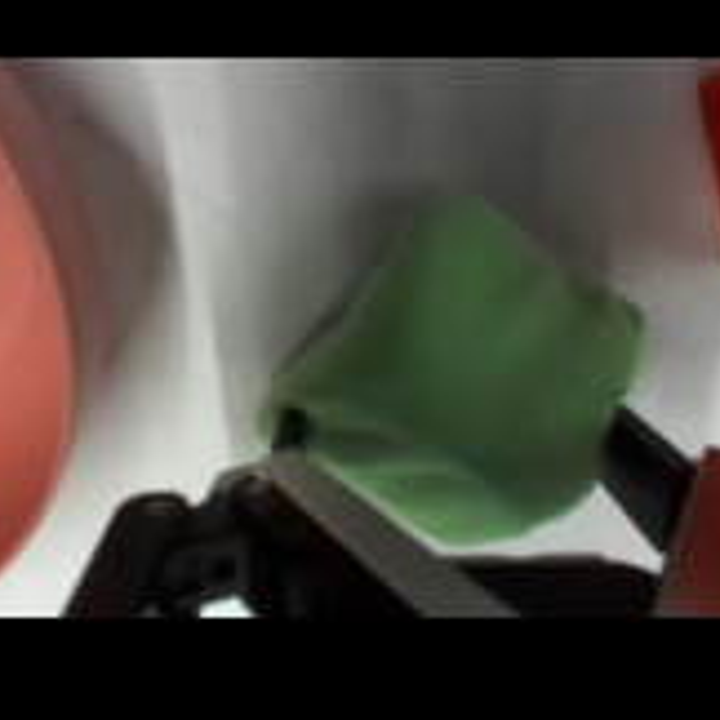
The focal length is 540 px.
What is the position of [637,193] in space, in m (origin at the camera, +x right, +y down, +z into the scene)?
(0.076, -0.046, 0.147)

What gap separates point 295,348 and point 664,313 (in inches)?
4.32

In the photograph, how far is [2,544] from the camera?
11.7cm

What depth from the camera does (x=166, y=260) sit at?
15.1 centimetres

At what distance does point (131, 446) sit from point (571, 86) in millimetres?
166

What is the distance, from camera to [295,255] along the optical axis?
0.15 metres

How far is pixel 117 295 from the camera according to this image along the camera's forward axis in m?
0.15

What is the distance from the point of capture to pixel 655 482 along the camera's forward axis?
0.390 feet

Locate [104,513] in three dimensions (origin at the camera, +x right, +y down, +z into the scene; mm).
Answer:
(-88, 53, 184)

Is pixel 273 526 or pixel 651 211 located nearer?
pixel 273 526

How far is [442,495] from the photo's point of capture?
5.36 inches

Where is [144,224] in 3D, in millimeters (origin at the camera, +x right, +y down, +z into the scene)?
(-60, -38, 147)

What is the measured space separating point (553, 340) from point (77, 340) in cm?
10.4

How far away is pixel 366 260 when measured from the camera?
15.3cm

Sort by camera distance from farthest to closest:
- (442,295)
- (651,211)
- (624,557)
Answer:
(624,557) → (651,211) → (442,295)

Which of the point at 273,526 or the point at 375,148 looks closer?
the point at 273,526

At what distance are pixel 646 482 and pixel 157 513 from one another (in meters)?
0.10

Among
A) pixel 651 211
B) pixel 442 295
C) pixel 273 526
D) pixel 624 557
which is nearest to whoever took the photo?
pixel 273 526

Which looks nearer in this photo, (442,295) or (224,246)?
(442,295)

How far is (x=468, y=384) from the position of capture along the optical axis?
12.5cm

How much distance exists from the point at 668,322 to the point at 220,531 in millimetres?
140

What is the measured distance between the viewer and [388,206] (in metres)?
0.15

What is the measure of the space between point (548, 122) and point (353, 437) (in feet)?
0.32
